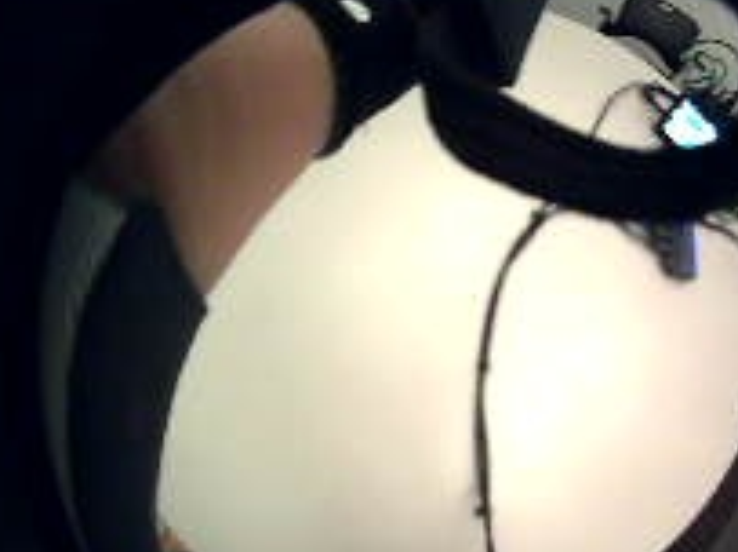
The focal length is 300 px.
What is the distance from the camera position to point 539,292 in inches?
9.03

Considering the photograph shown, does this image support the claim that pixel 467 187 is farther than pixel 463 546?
Yes

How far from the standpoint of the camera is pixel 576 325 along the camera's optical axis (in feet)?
0.69

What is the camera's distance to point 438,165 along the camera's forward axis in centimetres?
30.0

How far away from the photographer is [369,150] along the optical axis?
12.94 inches

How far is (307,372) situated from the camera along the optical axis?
10.21 inches

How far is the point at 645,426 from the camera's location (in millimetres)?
154

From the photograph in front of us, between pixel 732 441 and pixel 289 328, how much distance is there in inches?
19.22

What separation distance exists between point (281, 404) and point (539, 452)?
0.764ft

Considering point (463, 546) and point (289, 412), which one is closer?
point (463, 546)

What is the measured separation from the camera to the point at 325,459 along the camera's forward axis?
0.24 meters

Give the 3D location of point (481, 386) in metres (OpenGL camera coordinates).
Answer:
(0.086, -0.089, -0.214)

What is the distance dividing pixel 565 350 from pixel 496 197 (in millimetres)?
163

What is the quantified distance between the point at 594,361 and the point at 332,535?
0.982ft

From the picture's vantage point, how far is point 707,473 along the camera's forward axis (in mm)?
101

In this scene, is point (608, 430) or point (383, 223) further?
point (383, 223)

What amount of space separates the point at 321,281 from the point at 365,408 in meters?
0.12

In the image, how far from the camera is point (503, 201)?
26.8 cm

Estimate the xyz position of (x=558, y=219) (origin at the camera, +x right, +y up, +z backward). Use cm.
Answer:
(17.7, 6.2, -24.8)

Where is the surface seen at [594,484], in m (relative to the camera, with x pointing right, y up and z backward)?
(0.171, -0.178, -0.153)

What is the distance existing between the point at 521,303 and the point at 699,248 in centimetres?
25.2
